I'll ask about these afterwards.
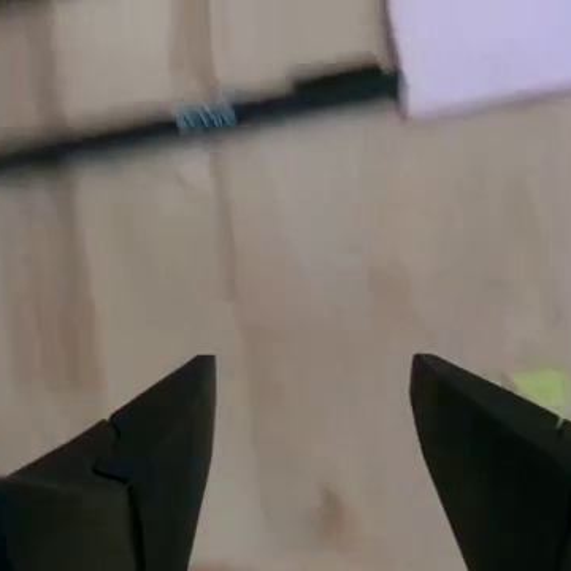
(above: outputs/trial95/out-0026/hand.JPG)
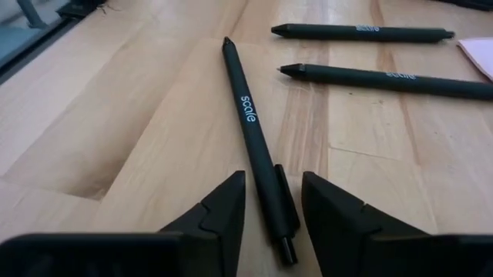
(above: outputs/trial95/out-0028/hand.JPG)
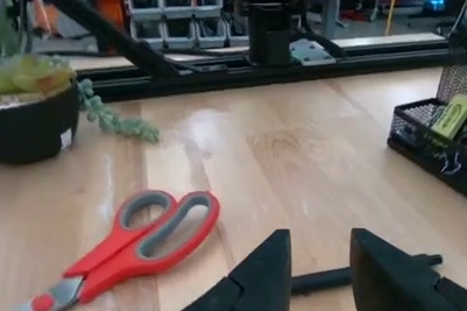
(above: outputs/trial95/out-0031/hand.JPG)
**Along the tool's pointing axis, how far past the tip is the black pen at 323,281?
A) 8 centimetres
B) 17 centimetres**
A

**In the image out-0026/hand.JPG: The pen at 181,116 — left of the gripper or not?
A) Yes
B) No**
A

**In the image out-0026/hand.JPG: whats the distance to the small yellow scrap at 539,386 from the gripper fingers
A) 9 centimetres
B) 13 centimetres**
B

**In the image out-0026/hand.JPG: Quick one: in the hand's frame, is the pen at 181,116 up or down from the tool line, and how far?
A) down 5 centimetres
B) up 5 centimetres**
B

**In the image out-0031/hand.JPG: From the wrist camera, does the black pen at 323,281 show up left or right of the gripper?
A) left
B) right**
B

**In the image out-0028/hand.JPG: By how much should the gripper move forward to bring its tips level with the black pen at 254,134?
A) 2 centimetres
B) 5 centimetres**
A

